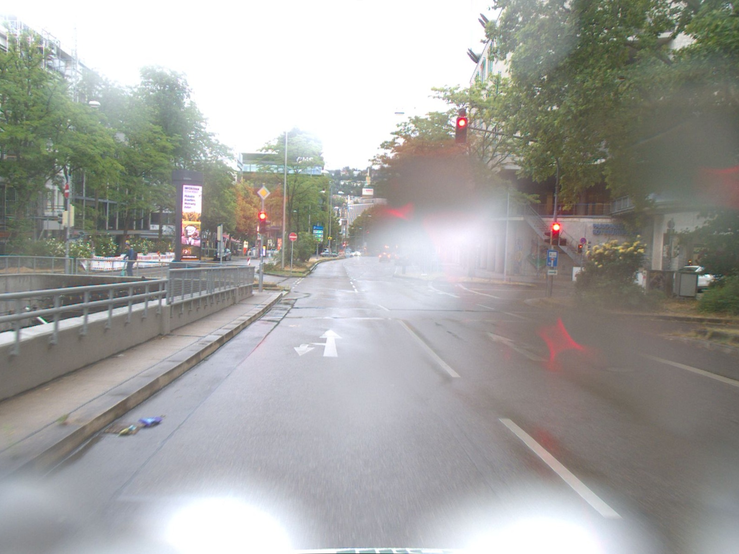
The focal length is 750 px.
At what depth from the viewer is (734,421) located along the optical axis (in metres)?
7.98

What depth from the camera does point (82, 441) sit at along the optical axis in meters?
6.04

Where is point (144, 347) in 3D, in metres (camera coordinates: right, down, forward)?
(-3.49, 1.04, 11.53)

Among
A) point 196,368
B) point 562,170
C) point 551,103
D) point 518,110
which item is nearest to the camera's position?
point 196,368

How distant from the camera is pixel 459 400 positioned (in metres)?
8.63

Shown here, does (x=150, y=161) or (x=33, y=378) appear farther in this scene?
(x=150, y=161)

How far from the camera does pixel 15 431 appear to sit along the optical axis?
5.33 meters

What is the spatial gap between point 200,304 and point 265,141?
50.9m

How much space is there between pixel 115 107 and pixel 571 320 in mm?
47503

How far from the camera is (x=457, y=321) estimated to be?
20.1m

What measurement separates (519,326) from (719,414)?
10.5 metres

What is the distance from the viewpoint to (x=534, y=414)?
792 cm

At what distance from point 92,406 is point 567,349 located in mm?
9617

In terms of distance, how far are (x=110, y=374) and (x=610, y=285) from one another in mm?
19371

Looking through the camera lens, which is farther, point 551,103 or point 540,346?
point 551,103

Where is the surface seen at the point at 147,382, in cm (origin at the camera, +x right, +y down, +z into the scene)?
(-251, 113, 840)

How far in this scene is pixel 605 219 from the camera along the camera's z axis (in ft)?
188

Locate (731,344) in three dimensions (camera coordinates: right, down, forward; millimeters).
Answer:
(7044, 1243, 14653)

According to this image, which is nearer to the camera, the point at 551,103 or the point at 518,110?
the point at 551,103

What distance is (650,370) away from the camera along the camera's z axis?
37.9 feet

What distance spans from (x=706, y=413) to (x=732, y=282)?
16.2m

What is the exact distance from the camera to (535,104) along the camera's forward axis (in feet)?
82.2

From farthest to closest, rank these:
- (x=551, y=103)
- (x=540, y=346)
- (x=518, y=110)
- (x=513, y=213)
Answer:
(x=513, y=213) > (x=518, y=110) > (x=551, y=103) > (x=540, y=346)
